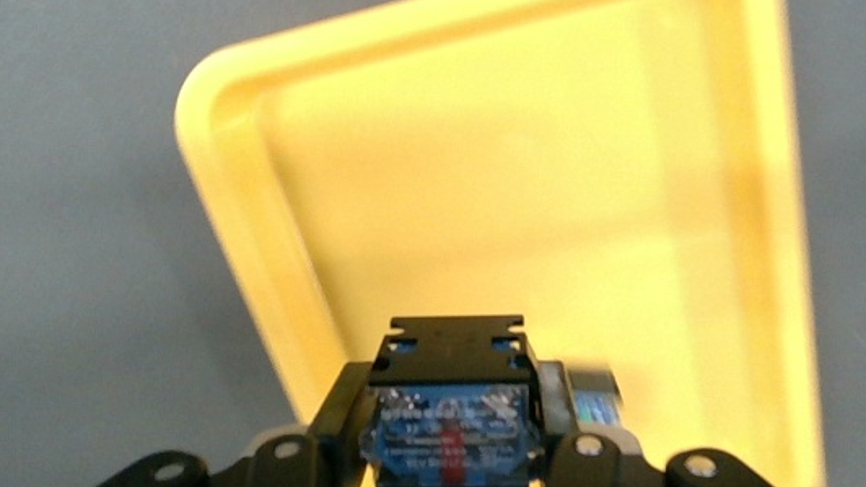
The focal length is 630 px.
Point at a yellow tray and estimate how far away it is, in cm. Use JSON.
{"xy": [554, 144], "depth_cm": 30.4}
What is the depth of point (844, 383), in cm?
35.3
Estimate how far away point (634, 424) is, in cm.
36.0
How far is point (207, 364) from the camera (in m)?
0.351
